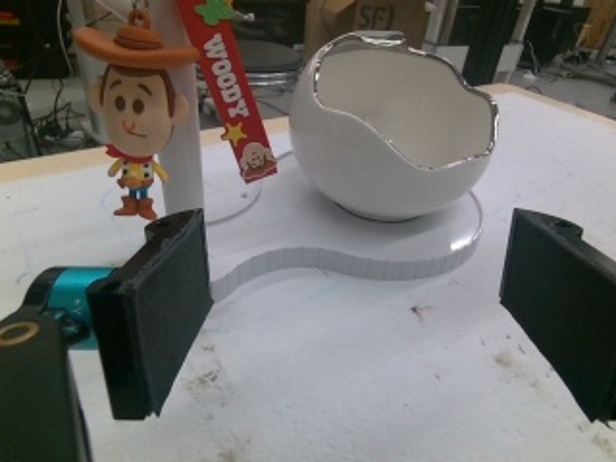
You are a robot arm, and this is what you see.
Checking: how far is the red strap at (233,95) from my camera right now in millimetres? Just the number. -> 174
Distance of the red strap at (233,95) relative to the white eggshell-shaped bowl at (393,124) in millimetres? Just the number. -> 186
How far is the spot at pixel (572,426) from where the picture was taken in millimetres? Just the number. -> 186
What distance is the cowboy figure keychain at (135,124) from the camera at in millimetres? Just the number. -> 153
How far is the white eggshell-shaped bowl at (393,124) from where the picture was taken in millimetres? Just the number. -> 329
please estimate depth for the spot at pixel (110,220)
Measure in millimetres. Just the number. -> 280
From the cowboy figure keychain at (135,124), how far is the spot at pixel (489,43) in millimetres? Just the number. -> 1466
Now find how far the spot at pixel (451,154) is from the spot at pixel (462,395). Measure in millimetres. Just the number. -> 177
